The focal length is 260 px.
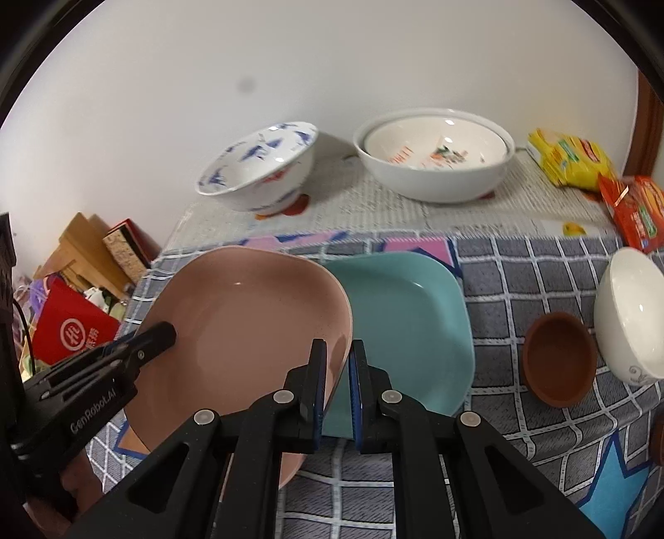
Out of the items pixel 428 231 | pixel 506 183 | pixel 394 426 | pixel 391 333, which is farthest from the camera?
pixel 506 183

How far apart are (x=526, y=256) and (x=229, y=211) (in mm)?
406

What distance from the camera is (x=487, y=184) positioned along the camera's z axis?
213mm

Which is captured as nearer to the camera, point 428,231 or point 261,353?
point 261,353

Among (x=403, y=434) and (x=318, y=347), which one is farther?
(x=318, y=347)

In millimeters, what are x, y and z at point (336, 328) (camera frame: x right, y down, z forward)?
(-1, 23, 127)

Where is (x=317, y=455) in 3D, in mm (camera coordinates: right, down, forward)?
(-14, 118, 146)

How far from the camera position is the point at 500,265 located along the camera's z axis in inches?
7.81

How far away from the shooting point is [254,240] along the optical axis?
0.297 meters

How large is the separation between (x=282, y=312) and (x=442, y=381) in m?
0.120

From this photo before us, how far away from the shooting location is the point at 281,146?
14.05 inches

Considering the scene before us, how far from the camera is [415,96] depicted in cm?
29.2

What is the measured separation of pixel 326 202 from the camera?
31.8cm

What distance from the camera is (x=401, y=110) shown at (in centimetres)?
31.0

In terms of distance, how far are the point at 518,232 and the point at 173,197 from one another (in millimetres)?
633

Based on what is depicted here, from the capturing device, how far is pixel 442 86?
270 millimetres

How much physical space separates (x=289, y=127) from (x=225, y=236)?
0.191 m

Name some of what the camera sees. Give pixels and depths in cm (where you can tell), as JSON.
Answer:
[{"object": "white cup", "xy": [629, 313]}, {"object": "teal plate", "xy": [406, 314], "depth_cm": 20.3}, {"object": "brown bowl", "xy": [557, 361]}]
